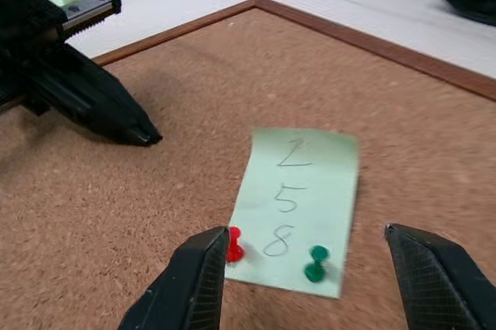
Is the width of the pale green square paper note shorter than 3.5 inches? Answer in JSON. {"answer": true}
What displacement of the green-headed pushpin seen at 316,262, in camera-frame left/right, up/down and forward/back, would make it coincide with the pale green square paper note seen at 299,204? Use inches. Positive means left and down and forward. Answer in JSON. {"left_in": 0.2, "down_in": -0.8, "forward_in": 1.0}
